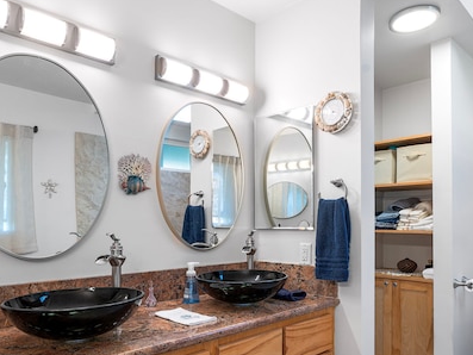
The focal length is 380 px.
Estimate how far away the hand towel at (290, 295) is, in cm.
206.8
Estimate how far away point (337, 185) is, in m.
2.091
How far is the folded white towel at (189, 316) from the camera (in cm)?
164.3
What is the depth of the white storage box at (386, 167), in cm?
338.1
